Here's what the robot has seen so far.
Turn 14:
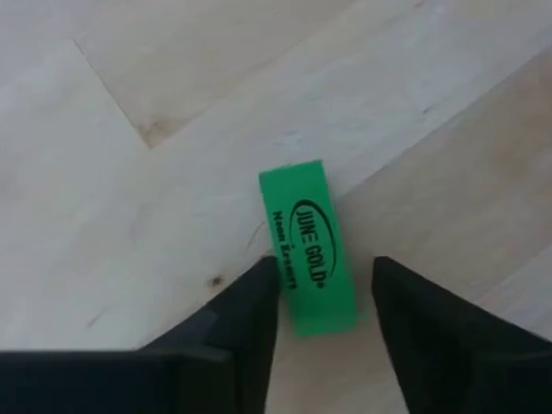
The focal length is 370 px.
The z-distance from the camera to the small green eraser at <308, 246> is one hundred one millimetres.
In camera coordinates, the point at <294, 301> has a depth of one hundred two millimetres.
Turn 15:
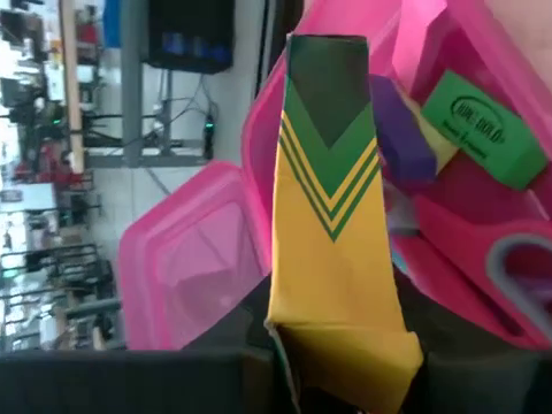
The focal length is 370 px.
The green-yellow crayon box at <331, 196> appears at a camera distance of eighty-one millimetres.
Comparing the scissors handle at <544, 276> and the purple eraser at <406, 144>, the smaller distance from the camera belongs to the scissors handle.
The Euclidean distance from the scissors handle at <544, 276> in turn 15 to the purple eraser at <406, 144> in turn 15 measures sixty-five millimetres.
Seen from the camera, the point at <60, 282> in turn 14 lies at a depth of one hundred thirteen millimetres.
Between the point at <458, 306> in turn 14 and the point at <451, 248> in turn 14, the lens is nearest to the point at <458, 306> in turn 14.
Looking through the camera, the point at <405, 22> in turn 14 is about one hundred seven millimetres away.
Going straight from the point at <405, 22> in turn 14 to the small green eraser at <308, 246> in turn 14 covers seventy-one millimetres.
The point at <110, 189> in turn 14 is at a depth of one hundred thirteen millimetres.
